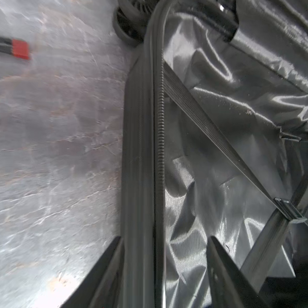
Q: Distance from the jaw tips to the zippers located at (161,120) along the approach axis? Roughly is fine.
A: 4 centimeters.
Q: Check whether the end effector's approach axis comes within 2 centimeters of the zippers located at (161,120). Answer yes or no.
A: No.
